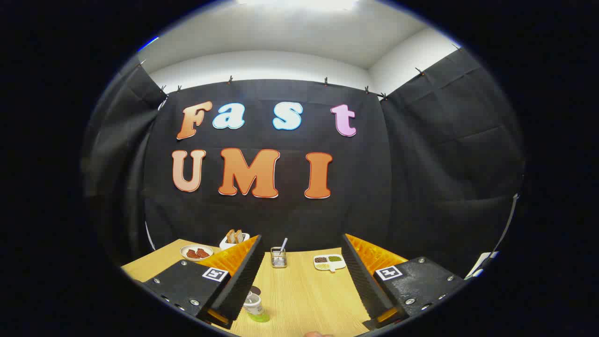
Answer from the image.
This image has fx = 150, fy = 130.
excess range of the point at (250, 89) relative to the point at (265, 283) - 484 mm.
distance from camera to the point at (331, 147) - 916 mm.
dist the point at (265, 283) to the point at (300, 239) - 396 mm.
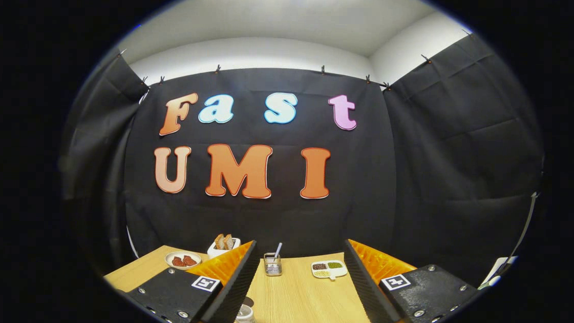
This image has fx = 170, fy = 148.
distance from camera to the point at (225, 155) - 855 mm.
dist the point at (225, 155) to the point at (217, 242) - 499 mm.
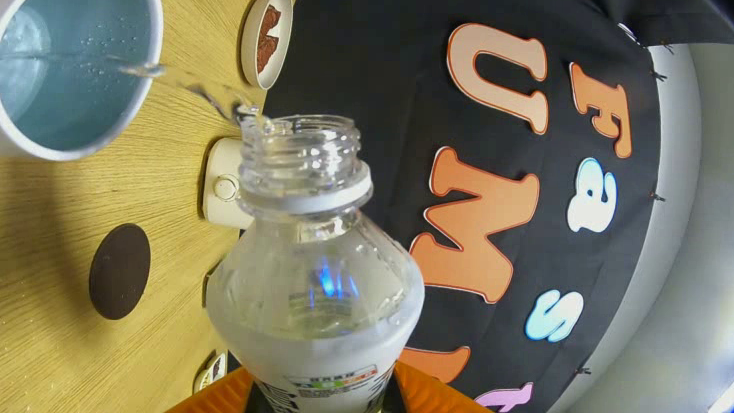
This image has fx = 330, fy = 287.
distance from camera to the point at (325, 168) - 74 mm.
dist the point at (325, 168) to the point at (137, 333) - 391 mm.
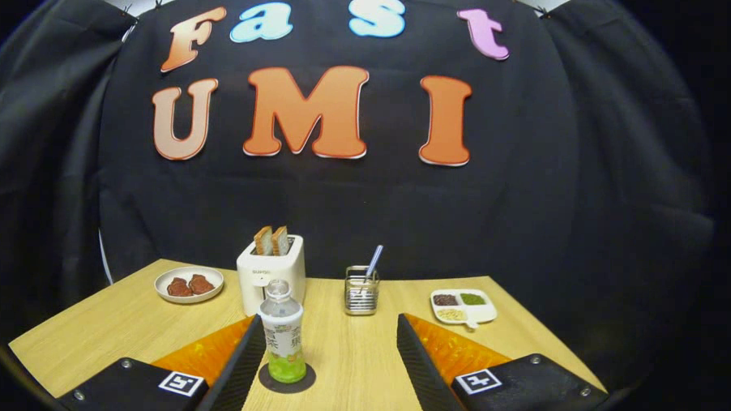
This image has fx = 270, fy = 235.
distance from camera to the point at (490, 284) - 667 mm.
dist the point at (149, 144) to the point at (234, 114) - 390 mm.
